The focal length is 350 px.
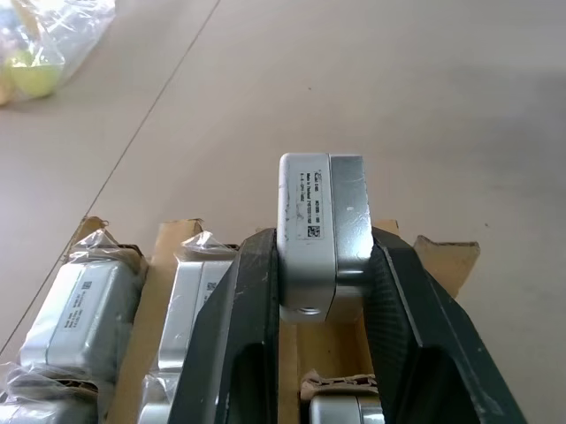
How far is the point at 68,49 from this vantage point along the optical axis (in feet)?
0.938

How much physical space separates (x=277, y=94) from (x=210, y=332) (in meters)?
0.237

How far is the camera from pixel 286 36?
0.323 metres

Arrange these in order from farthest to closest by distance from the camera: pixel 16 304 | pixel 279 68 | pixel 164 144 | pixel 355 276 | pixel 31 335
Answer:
pixel 279 68, pixel 164 144, pixel 16 304, pixel 31 335, pixel 355 276

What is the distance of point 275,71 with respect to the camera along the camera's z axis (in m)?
0.288

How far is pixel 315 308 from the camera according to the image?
0.290ft

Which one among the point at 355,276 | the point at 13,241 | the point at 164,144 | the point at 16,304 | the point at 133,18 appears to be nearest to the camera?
the point at 355,276

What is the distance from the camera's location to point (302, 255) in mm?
80

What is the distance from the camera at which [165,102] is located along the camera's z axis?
0.272 metres

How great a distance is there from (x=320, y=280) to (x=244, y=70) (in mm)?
258

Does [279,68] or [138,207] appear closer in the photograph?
[138,207]

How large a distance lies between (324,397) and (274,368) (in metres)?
0.045

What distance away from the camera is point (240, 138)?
241 millimetres

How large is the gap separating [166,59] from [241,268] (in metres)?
0.297

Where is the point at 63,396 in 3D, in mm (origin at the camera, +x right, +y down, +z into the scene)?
(-67, 55, 103)

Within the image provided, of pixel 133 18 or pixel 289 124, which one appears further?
pixel 133 18

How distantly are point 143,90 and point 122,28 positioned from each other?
0.121m

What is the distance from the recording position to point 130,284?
0.134 meters

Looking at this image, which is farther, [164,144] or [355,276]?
[164,144]

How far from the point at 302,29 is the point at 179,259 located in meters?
0.283

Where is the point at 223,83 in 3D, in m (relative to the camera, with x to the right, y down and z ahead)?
(-0.049, -0.108, 0.283)

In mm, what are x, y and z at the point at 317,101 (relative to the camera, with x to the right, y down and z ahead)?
(26, -86, 262)

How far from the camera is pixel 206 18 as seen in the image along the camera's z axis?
13.90 inches
